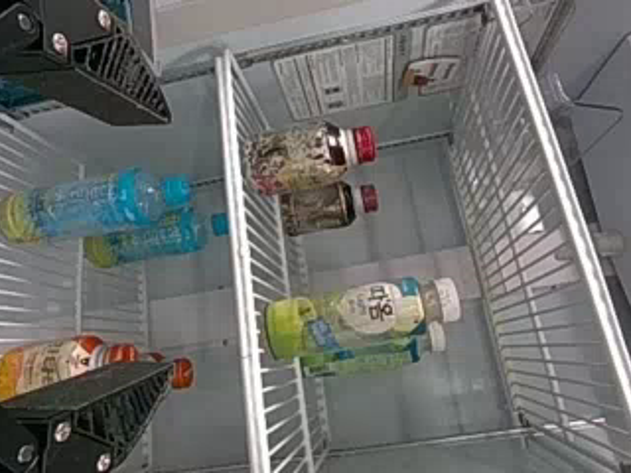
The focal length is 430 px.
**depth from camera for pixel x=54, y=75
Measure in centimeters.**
12.1 centimetres

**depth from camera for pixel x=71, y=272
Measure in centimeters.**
58.5 centimetres

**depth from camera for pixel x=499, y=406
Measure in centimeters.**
62.5 centimetres

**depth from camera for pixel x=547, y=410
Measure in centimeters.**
53.6 centimetres

